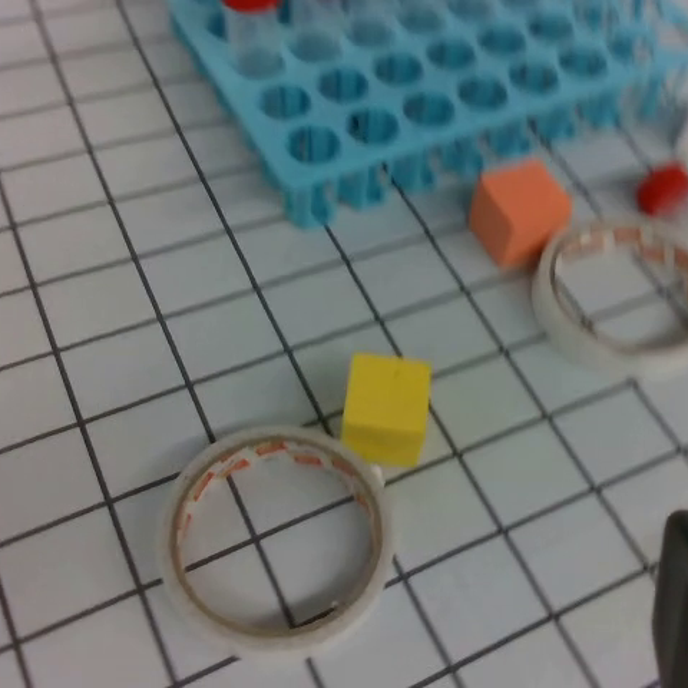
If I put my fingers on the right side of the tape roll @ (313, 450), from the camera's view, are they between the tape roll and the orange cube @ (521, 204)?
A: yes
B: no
A: yes
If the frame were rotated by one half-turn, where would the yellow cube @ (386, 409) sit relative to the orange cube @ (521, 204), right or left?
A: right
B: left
A: right
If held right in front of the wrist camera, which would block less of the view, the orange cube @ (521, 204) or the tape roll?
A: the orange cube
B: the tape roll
A: the orange cube
